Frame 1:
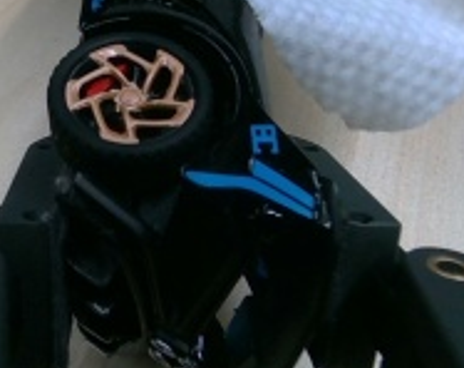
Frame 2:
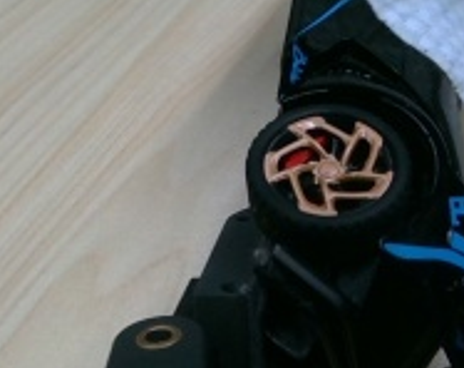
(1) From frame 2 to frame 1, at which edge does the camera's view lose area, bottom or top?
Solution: top
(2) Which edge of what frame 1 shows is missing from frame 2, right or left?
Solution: right
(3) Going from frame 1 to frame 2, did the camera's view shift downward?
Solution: no
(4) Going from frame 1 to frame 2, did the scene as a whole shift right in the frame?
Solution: yes
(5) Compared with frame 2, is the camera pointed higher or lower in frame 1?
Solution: lower
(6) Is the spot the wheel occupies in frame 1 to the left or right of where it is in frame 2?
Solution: left
